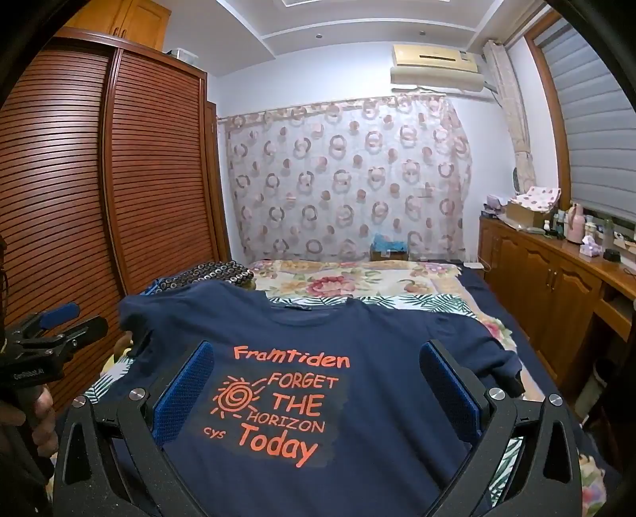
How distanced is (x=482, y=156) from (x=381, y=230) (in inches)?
46.43

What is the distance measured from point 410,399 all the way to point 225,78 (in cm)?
283.1

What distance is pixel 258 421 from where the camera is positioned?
0.819ft

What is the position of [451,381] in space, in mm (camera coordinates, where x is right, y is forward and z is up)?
(51, 77, -42)

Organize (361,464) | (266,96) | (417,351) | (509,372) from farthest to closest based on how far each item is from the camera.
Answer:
1. (266,96)
2. (417,351)
3. (509,372)
4. (361,464)

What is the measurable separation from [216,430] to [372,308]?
351 millimetres

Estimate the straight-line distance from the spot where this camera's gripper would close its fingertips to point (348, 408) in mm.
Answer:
187

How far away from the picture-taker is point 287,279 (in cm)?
137.5

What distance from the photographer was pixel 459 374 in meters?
0.077

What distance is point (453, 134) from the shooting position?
162.6cm

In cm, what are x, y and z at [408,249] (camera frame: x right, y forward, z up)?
(78.2, 202.2, 18.3)

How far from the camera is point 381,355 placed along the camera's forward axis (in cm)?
34.8

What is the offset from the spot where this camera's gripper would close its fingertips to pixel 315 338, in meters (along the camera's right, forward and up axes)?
(-0.004, 0.281, -0.077)

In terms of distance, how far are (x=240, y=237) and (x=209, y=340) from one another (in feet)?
6.835

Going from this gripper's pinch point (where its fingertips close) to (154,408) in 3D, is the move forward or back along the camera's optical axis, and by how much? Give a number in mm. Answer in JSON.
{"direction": "back", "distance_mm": 70}

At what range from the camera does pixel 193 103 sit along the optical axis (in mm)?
1035

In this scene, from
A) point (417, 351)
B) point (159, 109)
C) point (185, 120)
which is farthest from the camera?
point (185, 120)

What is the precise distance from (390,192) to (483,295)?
1.243 metres

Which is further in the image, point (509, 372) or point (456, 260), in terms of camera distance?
point (456, 260)

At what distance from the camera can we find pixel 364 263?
154.5 centimetres

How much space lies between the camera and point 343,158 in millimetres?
1927

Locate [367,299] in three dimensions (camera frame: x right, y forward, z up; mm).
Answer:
(105, 510, -59)

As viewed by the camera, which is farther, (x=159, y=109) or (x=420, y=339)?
(x=159, y=109)

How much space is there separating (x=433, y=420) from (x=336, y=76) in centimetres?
236.5

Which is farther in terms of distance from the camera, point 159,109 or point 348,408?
point 159,109

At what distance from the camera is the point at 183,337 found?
383mm

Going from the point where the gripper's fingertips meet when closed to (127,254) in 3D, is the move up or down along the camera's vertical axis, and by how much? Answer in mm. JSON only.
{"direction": "up", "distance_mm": 103}
